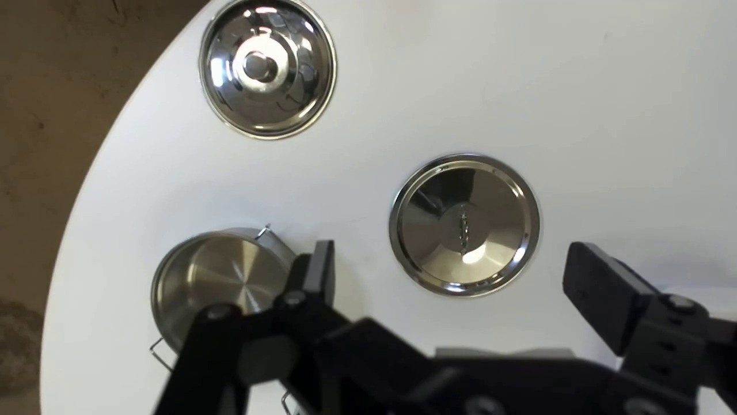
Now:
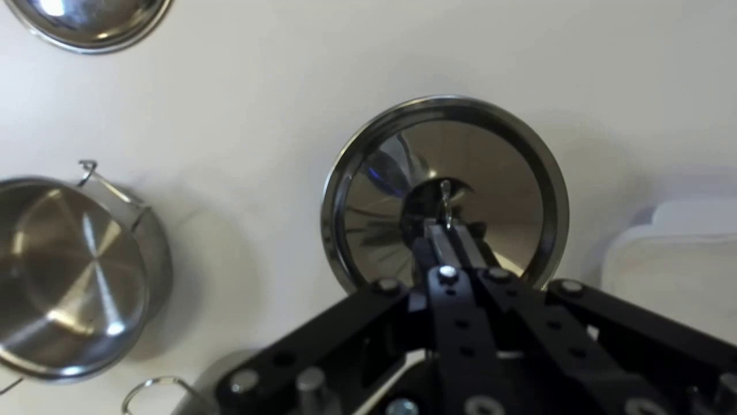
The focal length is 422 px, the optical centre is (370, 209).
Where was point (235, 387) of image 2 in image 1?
on the gripper
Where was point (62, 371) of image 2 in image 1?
hidden
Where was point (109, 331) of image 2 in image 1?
hidden
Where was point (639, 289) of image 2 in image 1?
hidden
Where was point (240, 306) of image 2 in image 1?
hidden
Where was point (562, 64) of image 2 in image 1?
[604, 179]
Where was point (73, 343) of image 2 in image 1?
hidden
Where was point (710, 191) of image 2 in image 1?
[704, 277]
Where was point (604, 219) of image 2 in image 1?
hidden
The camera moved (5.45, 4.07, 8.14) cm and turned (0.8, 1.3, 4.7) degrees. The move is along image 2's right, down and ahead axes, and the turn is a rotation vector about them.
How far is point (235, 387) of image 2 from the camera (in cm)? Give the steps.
In image 1: it moves with the camera, so can't triangulate
Depth ≈ 8.3 cm
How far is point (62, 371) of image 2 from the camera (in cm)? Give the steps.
In image 1: hidden, so can't triangulate
Depth ≈ 20.5 cm
